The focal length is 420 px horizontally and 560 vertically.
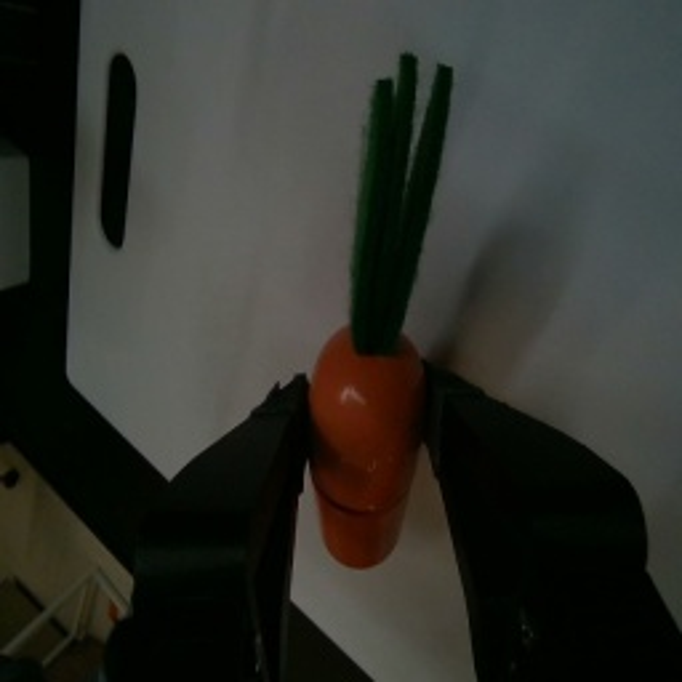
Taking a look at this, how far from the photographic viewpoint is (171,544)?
70 millimetres

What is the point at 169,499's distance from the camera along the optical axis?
0.076 m

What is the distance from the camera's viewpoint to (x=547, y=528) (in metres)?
0.071

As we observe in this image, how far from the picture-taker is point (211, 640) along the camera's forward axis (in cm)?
6.6

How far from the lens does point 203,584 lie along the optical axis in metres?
0.070

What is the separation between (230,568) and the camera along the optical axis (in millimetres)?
70

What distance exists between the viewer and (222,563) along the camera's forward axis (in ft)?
0.229

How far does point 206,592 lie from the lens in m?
0.070
